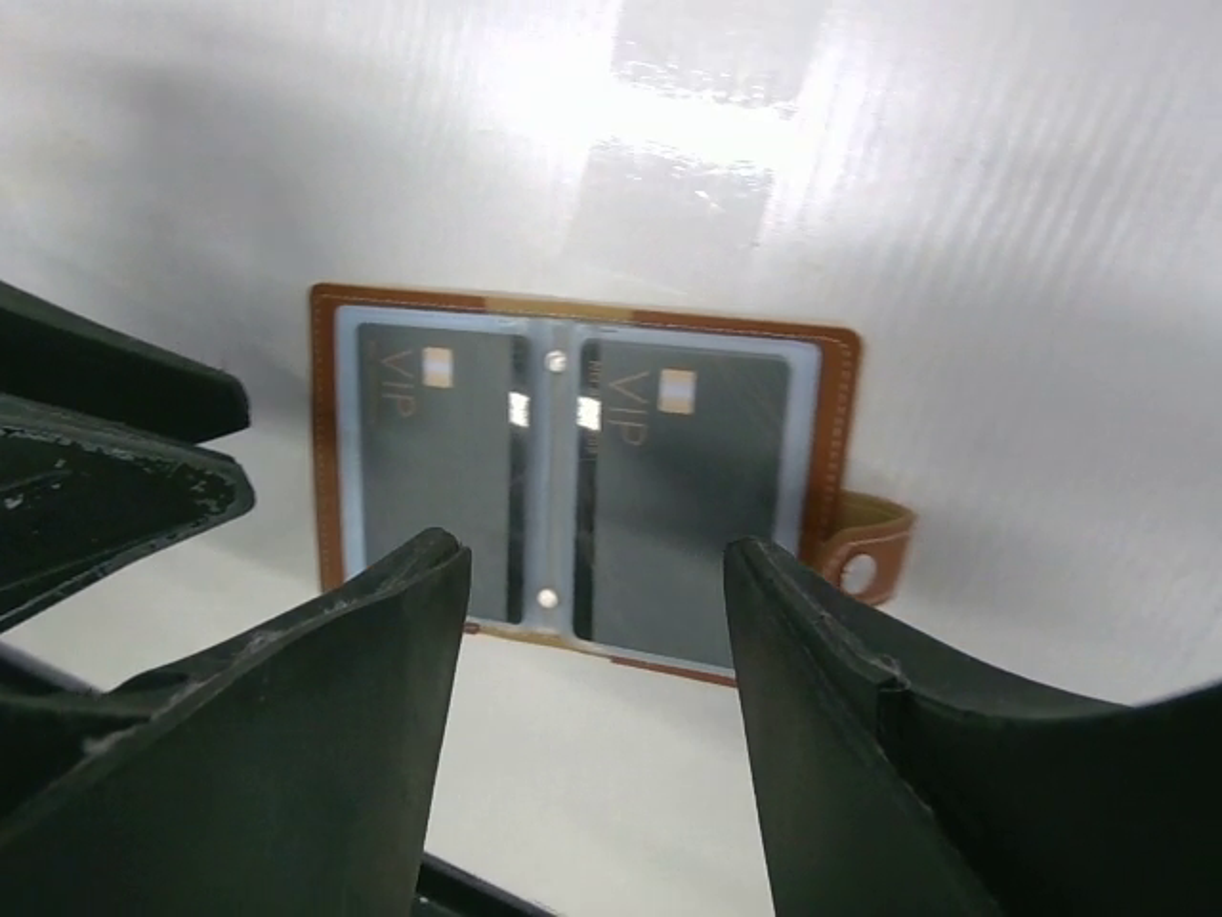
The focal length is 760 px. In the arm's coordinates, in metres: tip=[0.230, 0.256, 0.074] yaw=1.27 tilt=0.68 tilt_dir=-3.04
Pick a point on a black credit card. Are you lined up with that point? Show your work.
Black credit card: at (680, 430)
Going straight down, the gripper lands at: (669, 474)
Offset right in the picture ≈ 0.003 m
Offset up in the picture ≈ 0.011 m
Picture right, in the arm's axes = (cos(yaw), sin(yaw)) = (cos(1.27), sin(1.27)) = (0.296, 0.955)
Picture up, in the arm's axes = (-sin(yaw), cos(yaw)) = (-0.955, 0.296)
Move = offset right × picture right + offset up × picture up = 0.003 × (0.296, 0.955) + 0.011 × (-0.955, 0.296) = (-0.010, 0.006) m
New position = tip + move = (0.230, 0.256) + (-0.010, 0.006) = (0.220, 0.262) m
Distance to move = √((-0.010)² + 0.006²) = 0.012 m
Lined up (within 0.02 m)? 0.012 < 0.02, so yes
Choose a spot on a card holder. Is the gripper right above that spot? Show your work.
Card holder: at (596, 447)
Going straight down, the gripper lands at: (669, 474)
Offset right in the picture ≈ -0.019 m
Offset up in the picture ≈ 0.005 m
Picture right, in the arm's axes = (cos(yaw), sin(yaw)) = (cos(1.27), sin(1.27)) = (0.296, 0.955)
Picture up, in the arm's axes = (-sin(yaw), cos(yaw)) = (-0.955, 0.296)
Move = offset right × picture right + offset up × picture up = -0.019 × (0.296, 0.955) + 0.005 × (-0.955, 0.296) = (-0.010, -0.017) m
New position = tip + move = (0.230, 0.256) + (-0.010, -0.017) = (0.220, 0.239) m
Distance to move = √((-0.010)² + (-0.017)²) = 0.01972 m
Lined up (within 0.02 m)? 0.01972 < 0.02, so yes
